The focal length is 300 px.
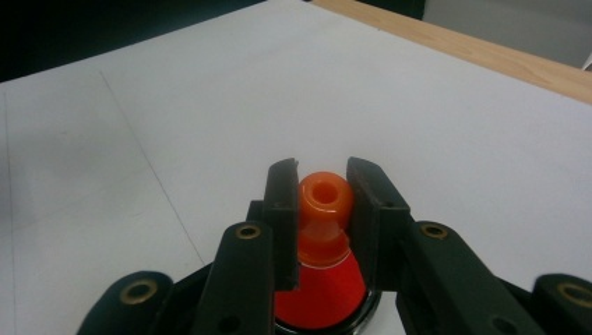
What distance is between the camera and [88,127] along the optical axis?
0.271 meters

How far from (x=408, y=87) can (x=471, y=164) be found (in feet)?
0.333

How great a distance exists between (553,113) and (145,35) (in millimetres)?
488

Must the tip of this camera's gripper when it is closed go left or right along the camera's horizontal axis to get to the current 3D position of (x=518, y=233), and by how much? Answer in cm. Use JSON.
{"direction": "right", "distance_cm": 11.6}

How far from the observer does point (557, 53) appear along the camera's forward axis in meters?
1.239

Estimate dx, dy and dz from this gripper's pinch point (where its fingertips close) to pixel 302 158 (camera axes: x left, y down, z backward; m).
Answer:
(0.004, -0.013, -0.111)

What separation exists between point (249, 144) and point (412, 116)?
134 mm

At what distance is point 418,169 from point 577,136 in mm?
123

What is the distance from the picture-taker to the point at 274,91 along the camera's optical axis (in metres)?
0.288

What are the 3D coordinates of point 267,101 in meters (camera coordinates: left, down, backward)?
(0.026, -0.060, -0.277)

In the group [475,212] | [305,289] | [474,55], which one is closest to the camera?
[305,289]

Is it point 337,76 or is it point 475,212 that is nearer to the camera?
point 475,212

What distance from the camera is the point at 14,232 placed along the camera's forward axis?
0.643 ft

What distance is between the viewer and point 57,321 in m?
0.154

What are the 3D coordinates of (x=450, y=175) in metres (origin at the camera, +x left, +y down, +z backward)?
(-0.103, 0.005, -0.201)

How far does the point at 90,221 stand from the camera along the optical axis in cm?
19.7

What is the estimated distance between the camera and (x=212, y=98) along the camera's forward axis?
288 mm

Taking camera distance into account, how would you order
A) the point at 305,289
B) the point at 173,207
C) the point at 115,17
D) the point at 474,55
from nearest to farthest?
the point at 305,289 < the point at 173,207 < the point at 474,55 < the point at 115,17

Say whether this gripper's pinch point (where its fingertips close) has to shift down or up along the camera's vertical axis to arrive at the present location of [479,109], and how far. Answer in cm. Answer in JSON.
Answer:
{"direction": "up", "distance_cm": 5.4}

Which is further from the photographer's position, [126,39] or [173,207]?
[126,39]

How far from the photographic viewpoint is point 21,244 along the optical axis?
18.9 cm

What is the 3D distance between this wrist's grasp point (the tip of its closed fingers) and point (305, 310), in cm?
6.3

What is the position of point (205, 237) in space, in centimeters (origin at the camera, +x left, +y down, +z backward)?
(5.4, 4.3, -18.2)

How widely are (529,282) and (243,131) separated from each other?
0.207 m

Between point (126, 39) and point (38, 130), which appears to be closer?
point (38, 130)

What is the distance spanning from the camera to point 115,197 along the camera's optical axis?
0.211 m

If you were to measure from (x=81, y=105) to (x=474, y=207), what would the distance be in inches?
13.78
